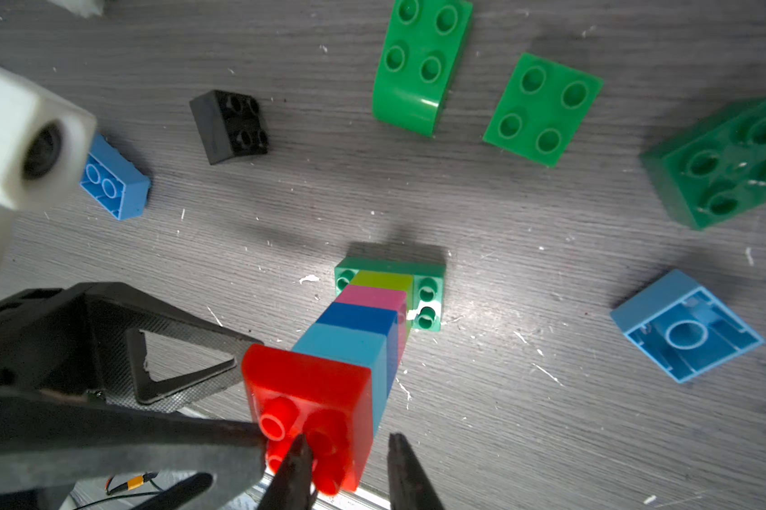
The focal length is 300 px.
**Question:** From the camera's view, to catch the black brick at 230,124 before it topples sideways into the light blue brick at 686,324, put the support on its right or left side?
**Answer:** right

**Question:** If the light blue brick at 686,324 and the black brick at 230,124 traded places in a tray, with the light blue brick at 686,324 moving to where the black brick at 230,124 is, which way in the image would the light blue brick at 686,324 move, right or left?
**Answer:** left

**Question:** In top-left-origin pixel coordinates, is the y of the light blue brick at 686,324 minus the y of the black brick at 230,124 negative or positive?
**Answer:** positive

